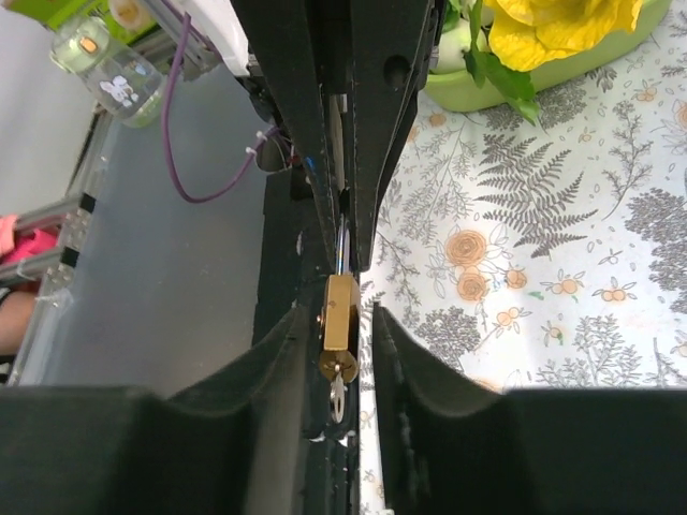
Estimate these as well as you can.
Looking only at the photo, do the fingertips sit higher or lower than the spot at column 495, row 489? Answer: Higher.
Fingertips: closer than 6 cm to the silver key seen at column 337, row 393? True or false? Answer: True.
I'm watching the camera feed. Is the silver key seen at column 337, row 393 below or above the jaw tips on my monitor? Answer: Below.
